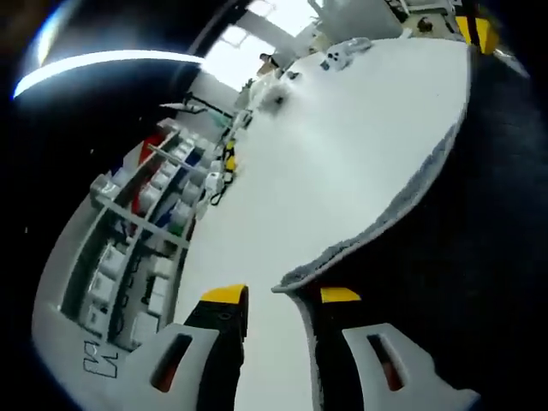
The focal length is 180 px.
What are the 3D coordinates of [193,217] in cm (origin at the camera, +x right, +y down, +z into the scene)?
(-127.2, 20.4, 250.1)

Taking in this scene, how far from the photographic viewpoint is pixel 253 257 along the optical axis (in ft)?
0.92

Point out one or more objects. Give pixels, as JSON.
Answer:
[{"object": "towel", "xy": [402, 211]}]

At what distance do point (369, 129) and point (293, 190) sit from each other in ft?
0.47

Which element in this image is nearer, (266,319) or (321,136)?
(266,319)

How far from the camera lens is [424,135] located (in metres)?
0.12

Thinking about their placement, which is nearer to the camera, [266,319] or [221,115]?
[266,319]

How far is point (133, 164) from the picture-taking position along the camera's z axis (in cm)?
280.2

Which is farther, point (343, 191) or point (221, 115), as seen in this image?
point (221, 115)

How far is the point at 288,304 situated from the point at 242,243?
183 millimetres

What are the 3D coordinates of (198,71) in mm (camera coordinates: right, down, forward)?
(-2295, -3800, 3803)

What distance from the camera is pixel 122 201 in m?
1.93

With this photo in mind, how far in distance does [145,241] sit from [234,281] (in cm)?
266.3

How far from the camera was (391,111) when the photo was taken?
0.17 metres

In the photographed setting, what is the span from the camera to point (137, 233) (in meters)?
1.61

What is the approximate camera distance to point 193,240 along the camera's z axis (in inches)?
33.96

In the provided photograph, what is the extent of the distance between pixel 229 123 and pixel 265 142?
3.932ft

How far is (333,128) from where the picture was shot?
26.0cm
